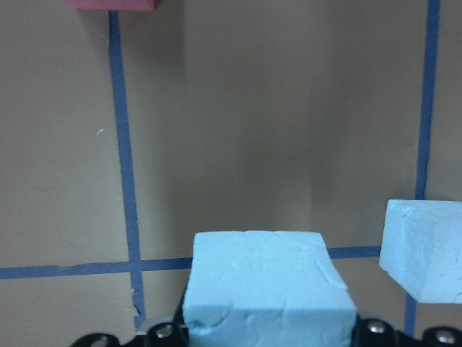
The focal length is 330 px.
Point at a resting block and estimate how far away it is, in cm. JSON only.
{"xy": [426, 249], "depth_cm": 23.0}
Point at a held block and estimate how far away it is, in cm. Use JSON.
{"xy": [267, 278], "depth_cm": 12.7}
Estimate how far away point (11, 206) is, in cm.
27.4
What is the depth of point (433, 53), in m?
0.260
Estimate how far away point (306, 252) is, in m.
0.144
